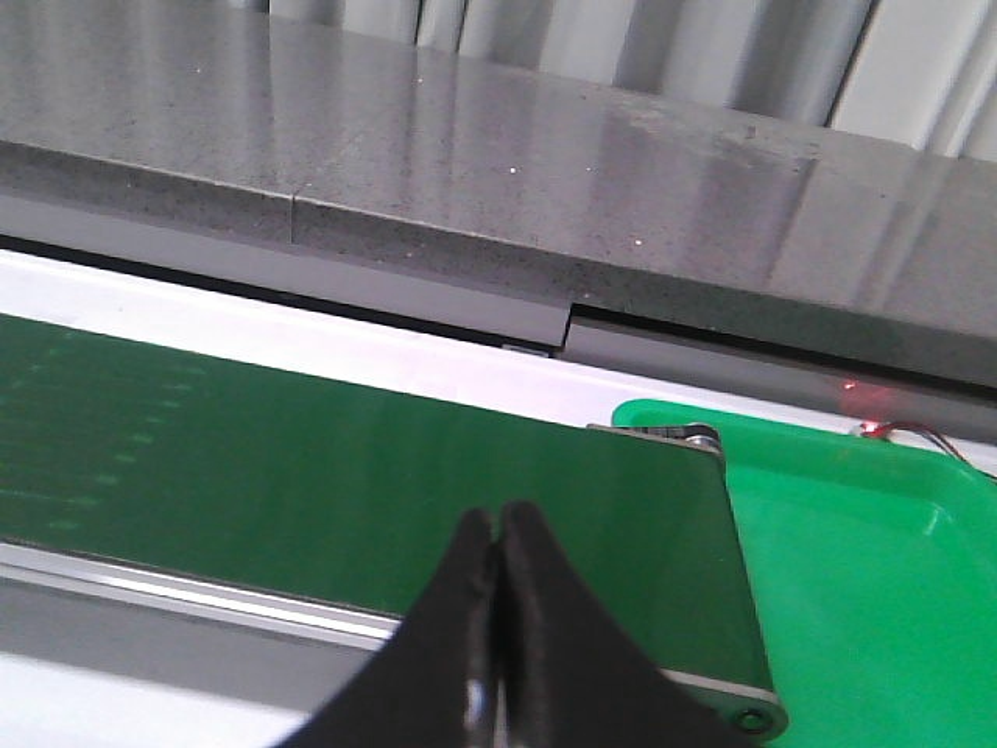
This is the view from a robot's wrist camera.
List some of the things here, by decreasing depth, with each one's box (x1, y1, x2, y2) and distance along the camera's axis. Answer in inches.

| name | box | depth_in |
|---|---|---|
| red and black wire | [858, 421, 997, 482] | 22.9 |
| green plastic tray | [614, 400, 997, 748] | 18.3 |
| dark green board | [0, 316, 771, 689] | 13.8 |

